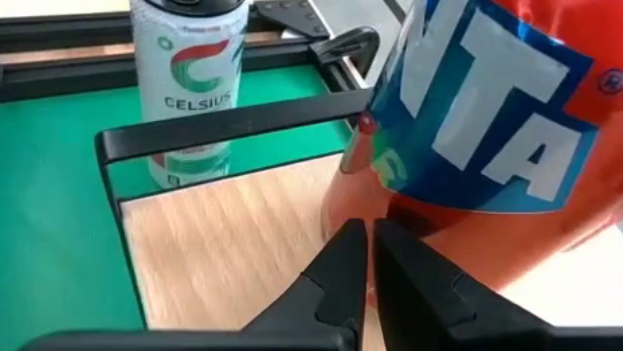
1. Find the distance between point x=305, y=65 and the camera.
A: 0.206 m B: 0.422 m
B
2. Point x=230, y=225 and point x=488, y=101: which of them is farther from the lens?
A: point x=488, y=101 B: point x=230, y=225
B
3. What is the direct line distance between point x=488, y=101 and the red Fanta can at x=553, y=102?
0.011 m
4. What's the camera's distance to point x=297, y=284?
A: 0.043 m B: 0.071 m
B
